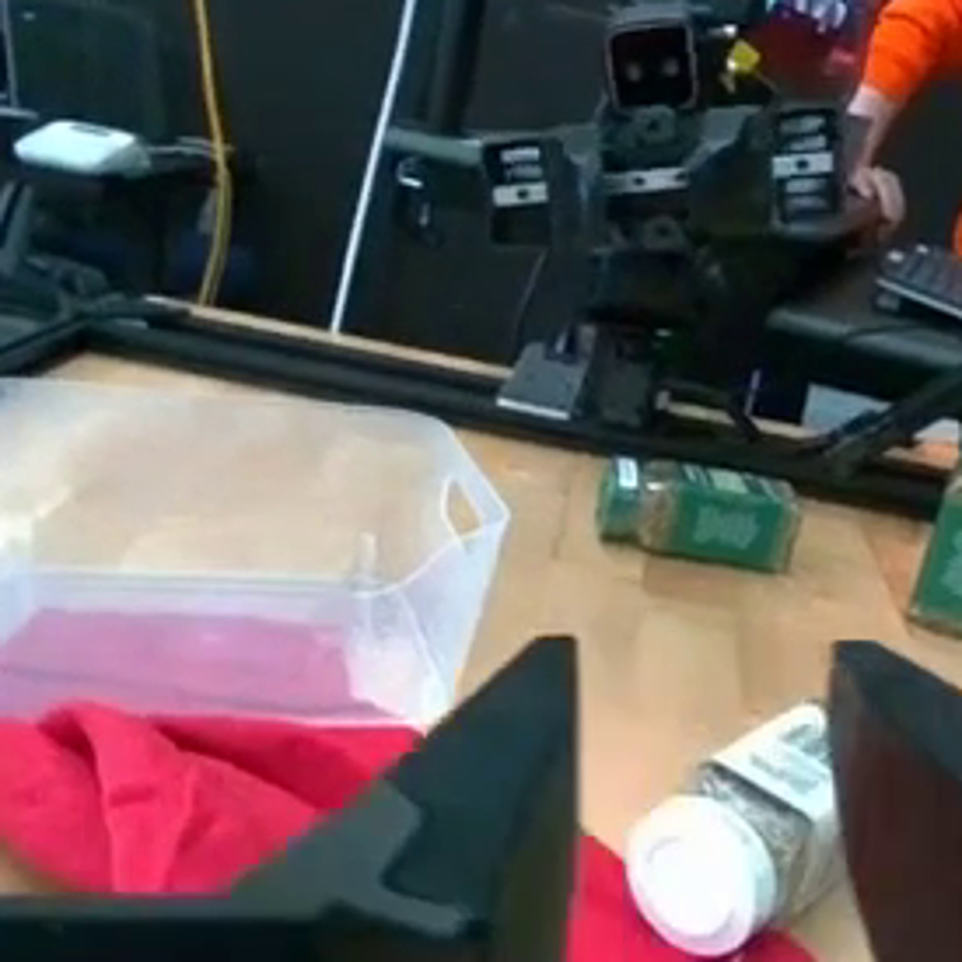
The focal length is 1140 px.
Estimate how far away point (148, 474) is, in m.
0.56
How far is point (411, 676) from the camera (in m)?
0.42
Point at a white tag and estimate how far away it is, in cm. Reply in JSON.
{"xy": [781, 760], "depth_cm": 36.6}
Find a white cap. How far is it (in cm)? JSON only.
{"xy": [701, 872], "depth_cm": 33.2}
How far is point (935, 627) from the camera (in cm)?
60.2
